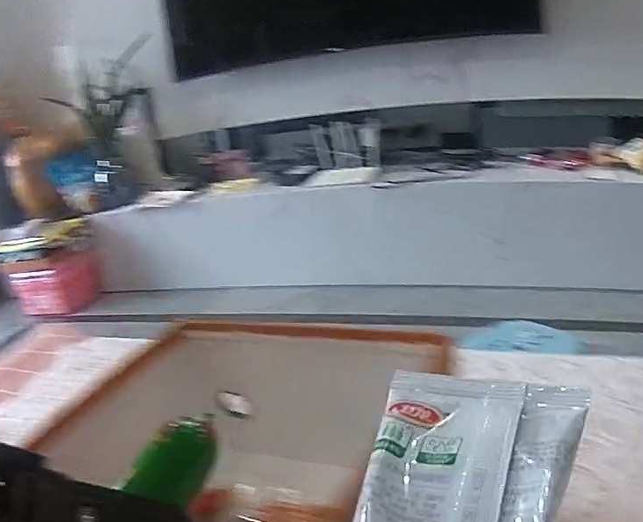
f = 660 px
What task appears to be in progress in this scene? Possibly picking up or sorting items
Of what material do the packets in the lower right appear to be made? Shiny plastic or foil film
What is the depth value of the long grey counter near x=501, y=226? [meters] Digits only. 1.72
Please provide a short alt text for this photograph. Silvery packets and an open container holding a green object rest in front of a long, cluttered counter beneath a dark screen.
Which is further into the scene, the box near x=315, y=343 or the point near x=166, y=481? box
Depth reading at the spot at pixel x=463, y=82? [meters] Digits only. 1.88
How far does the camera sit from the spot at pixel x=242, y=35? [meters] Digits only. 2.01
